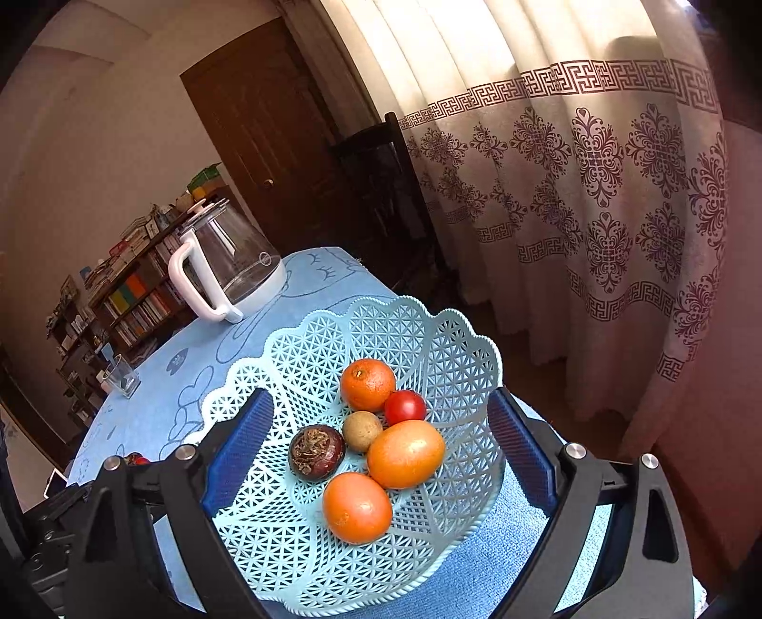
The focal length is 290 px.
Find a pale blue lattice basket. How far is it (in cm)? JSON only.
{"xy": [295, 552], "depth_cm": 11.9}
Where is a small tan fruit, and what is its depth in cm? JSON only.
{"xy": [361, 431], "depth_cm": 16.8}
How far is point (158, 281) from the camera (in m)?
1.712
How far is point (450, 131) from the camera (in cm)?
66.7
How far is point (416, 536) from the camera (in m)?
0.110
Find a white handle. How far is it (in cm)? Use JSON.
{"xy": [179, 279], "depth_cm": 35.1}
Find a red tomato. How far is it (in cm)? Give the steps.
Location: (405, 406)
Edges: (382, 410), (425, 402)
Size in the image = √((425 − 382)² + (410 − 402)²) = 44 px
True size ≈ 2.7 cm
Distance from the camera = focal length × true size ÷ size in the image = 290 × 2.7 ÷ 44 = 17.8 cm
